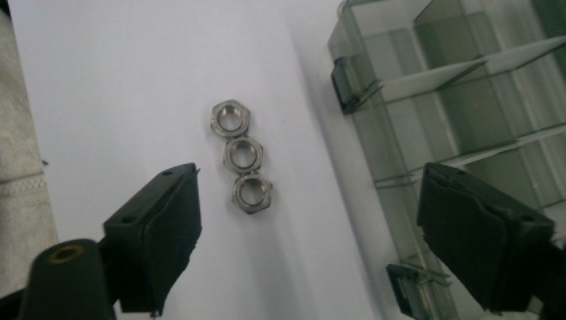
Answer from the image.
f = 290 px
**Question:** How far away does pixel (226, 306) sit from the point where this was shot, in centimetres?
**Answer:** The camera is 15.6 centimetres from pixel (226, 306).

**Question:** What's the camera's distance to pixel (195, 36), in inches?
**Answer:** Looks like 7.0 inches.

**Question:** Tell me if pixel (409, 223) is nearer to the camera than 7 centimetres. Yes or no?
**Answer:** no

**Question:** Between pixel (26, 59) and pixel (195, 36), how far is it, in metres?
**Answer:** Best guess: 0.094 metres.

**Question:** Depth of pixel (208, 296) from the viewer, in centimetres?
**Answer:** Somewhere near 15.6 centimetres.

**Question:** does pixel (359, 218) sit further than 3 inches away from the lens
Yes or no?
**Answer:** yes

